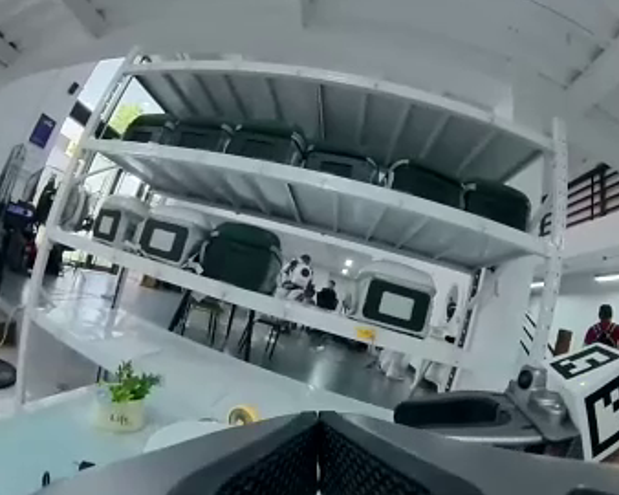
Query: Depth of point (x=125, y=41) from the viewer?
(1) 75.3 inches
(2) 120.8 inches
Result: 1
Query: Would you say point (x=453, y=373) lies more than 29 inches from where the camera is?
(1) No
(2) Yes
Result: 2
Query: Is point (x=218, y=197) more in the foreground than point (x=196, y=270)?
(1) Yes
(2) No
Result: 2
